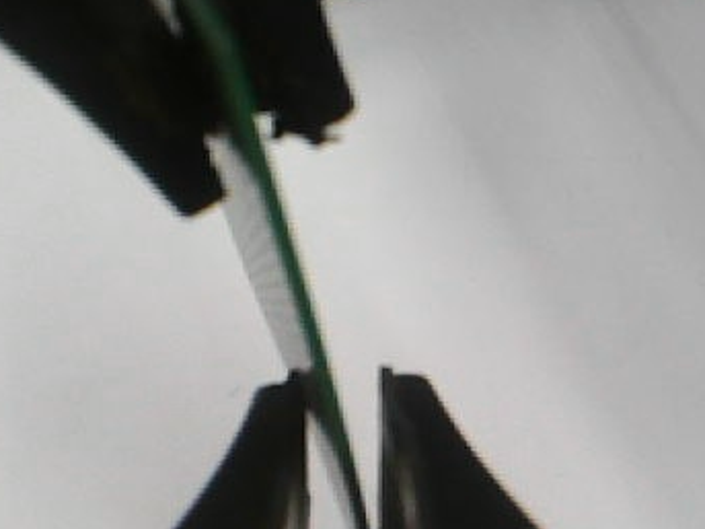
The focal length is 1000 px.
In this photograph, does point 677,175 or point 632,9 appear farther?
point 632,9

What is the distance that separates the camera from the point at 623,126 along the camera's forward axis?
1.018 ft

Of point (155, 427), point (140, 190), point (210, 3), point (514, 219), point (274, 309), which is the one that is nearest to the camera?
point (210, 3)

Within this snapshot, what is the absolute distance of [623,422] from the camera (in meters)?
0.272

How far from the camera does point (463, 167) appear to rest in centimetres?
29.2

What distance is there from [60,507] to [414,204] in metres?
0.121

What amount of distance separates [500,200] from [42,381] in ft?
0.440

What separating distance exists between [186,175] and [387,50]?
0.230 m

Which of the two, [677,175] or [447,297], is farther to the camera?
[677,175]

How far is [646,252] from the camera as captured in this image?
0.965ft

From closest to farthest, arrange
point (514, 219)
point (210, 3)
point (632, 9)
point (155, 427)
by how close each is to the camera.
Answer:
point (210, 3)
point (155, 427)
point (514, 219)
point (632, 9)

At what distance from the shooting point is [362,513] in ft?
0.356

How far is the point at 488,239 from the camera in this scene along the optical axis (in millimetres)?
284

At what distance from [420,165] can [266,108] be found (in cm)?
21.1

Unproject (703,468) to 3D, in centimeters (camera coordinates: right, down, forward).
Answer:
(9.2, 5.3, 27.2)

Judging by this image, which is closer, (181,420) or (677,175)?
(181,420)

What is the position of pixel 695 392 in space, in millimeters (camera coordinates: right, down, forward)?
(93, 34, 280)

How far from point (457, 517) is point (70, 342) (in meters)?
0.179

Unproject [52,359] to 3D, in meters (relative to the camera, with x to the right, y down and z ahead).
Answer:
(-0.072, 0.023, 0.245)

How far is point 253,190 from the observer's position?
7.9 centimetres

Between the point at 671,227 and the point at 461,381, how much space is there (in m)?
0.084

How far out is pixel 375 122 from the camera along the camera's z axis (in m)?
0.292

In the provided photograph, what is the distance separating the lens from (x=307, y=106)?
80 mm
